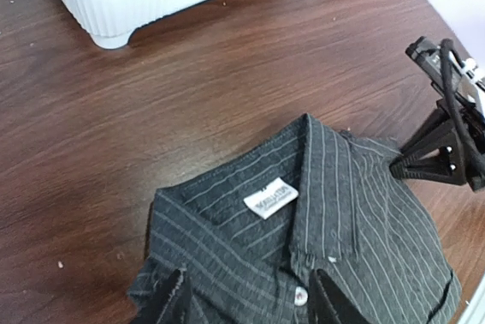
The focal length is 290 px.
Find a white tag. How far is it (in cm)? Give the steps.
Pixel: (271, 197)
Opposite edges: (264, 187), (279, 208)
Size in the image = sqrt((279 - 264)^2 + (208 - 187)^2) = 26 px
Physical size ≈ 1.8 cm
Depth = focal length * physical size / size in the image = 290 * 1.8 / 26 = 20.1 cm
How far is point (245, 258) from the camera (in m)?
0.172
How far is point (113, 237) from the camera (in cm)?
18.0
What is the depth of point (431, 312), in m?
0.183
